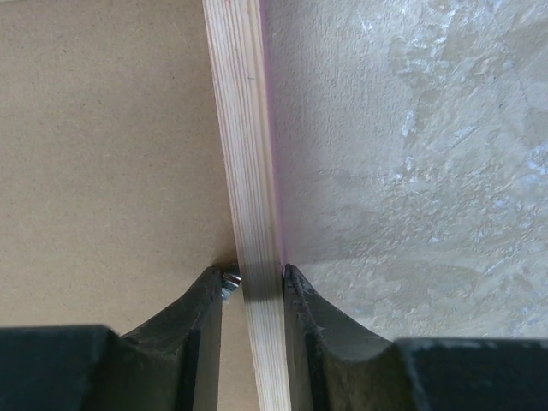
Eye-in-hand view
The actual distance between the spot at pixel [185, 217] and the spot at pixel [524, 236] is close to 13.2 centimetres.
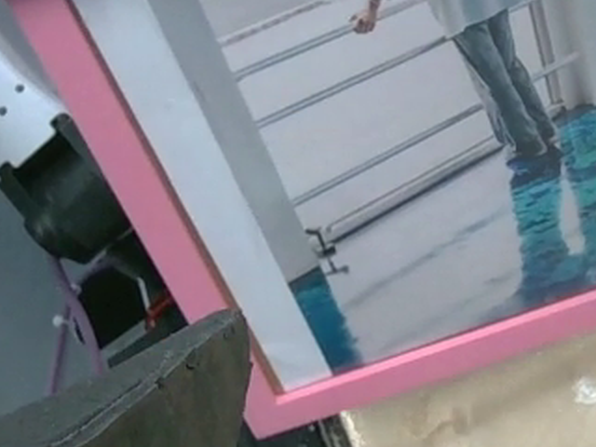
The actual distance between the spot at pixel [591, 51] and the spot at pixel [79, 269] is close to 47.6 centimetres.
